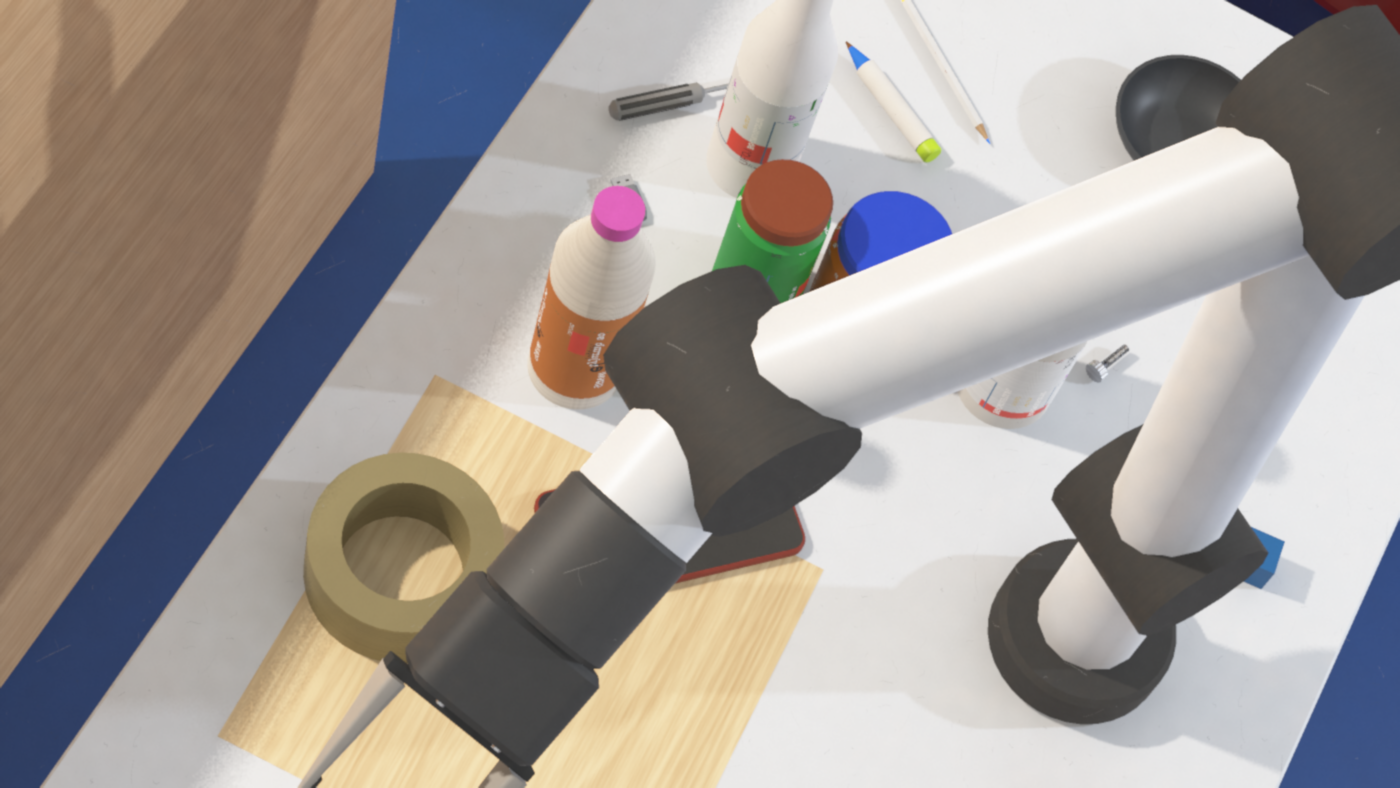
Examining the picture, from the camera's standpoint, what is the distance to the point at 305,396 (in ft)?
8.912

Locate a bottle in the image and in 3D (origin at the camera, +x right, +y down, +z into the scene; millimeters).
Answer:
(590, 299), at (-64, -55, 1697)

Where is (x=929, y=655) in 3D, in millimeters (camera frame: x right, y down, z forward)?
(141, 161, 1781)

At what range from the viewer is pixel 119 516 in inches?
102.93

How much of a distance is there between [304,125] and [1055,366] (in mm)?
943

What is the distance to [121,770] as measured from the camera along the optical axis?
1662 mm

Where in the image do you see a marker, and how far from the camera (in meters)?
[895, 106], 1.948 meters

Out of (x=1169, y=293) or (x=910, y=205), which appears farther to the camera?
(x=910, y=205)

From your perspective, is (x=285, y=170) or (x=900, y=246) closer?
(x=900, y=246)

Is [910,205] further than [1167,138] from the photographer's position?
No

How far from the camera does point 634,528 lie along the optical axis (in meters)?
1.305

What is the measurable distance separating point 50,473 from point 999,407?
34.41 inches

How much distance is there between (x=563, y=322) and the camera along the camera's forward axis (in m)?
1.732

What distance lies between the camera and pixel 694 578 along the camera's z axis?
177.5 cm

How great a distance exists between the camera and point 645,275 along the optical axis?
5.586ft

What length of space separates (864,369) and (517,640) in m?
0.199

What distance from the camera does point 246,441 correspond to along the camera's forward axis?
8.809 feet

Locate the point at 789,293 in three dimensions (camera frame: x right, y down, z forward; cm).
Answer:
(5.6, -6.3, 182.0)

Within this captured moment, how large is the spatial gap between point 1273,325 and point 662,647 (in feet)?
1.773
